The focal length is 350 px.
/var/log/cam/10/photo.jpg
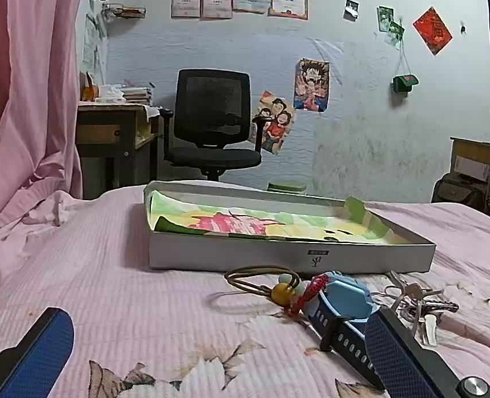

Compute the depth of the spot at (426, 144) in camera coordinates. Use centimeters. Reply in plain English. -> About 254 cm from the camera.
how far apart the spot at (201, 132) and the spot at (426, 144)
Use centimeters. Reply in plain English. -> Roughly 178 cm.
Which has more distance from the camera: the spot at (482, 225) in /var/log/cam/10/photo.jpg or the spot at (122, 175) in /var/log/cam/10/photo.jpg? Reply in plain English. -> The spot at (122, 175) in /var/log/cam/10/photo.jpg is the farther one.
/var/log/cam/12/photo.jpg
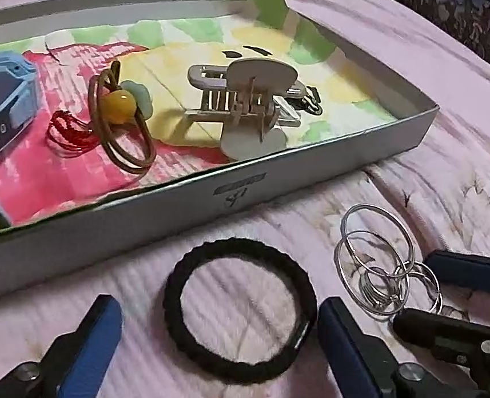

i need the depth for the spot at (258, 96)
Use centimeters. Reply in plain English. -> Maybe 16 cm.
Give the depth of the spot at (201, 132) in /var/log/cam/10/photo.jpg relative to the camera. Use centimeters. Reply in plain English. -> It's 205 cm away.
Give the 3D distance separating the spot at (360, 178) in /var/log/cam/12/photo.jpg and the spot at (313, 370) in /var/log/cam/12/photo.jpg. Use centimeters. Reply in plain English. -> About 12 cm, straight-line.
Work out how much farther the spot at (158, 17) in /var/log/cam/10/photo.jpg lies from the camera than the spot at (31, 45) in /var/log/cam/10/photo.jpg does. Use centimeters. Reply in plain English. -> Around 129 cm, I think.
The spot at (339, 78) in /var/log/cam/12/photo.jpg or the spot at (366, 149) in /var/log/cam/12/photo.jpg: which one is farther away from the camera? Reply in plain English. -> It would be the spot at (339, 78) in /var/log/cam/12/photo.jpg.
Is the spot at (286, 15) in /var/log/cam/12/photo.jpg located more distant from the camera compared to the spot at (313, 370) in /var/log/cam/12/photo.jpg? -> yep
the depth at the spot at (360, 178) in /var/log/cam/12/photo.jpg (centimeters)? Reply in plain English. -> Somewhere near 19 cm.
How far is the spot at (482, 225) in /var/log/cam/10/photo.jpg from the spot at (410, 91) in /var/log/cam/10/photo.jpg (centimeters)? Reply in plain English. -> Just about 211 cm.
